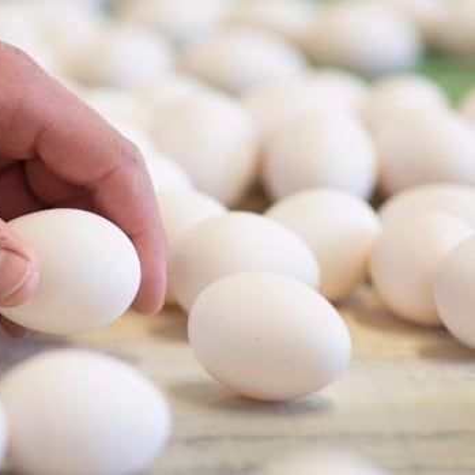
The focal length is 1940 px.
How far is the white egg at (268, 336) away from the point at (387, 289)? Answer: ~0.122 meters.
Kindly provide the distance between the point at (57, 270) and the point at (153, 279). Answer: ~0.063 meters.
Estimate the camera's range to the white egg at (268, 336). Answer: ~0.659 meters.
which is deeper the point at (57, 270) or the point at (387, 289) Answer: The point at (387, 289).
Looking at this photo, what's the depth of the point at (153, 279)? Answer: ~0.714 meters.
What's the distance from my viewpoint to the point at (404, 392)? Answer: ~0.700 meters.
